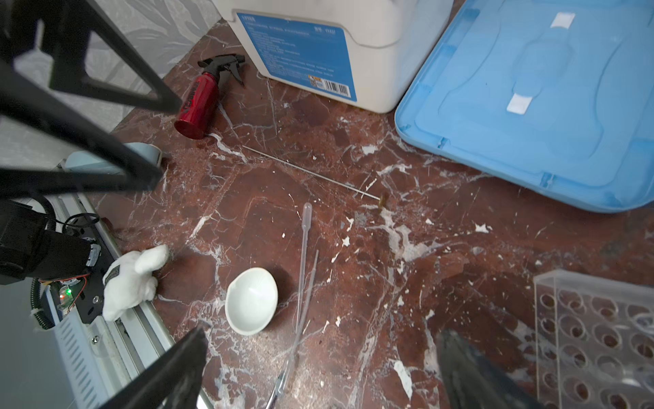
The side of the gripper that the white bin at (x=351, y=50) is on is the right.
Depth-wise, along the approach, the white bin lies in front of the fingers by 24 cm.
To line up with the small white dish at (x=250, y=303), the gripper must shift left.
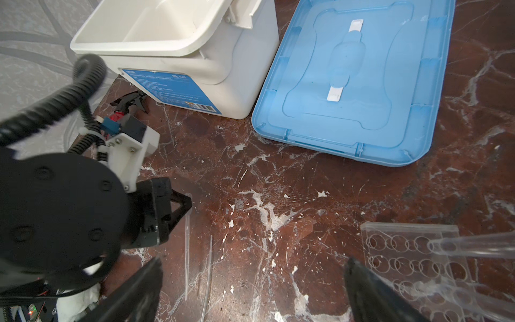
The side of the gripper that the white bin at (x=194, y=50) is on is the left.
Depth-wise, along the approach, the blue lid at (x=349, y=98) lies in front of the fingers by 23 cm.
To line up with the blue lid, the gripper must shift right.
